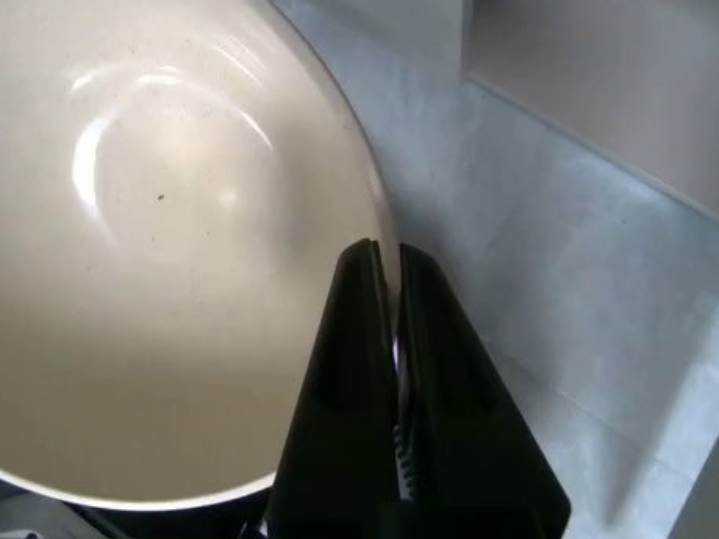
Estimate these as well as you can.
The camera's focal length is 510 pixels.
- the surface at 47,263 range from camera (cm): 18.5
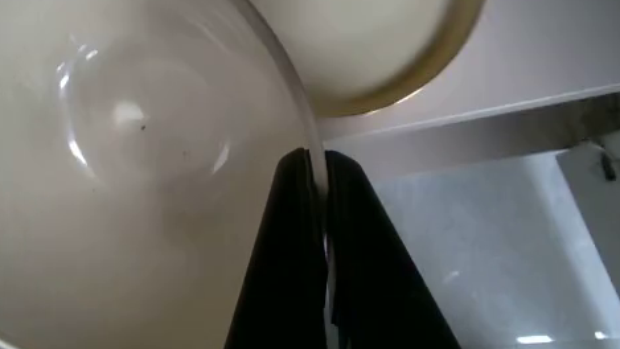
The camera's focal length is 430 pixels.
- the surface at 558,200 range from camera (cm): 59.1
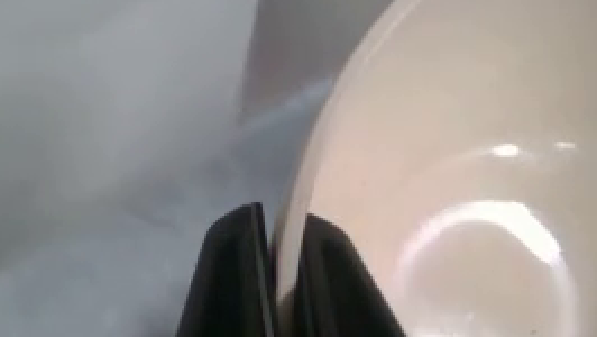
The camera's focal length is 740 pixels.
- the surface at 155,212 range from camera (cm): 73.6
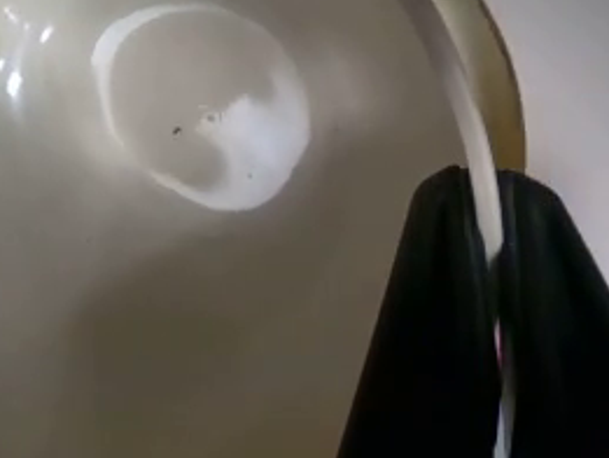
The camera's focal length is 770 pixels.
- the surface at 127,167 range from camera (cm): 20.2
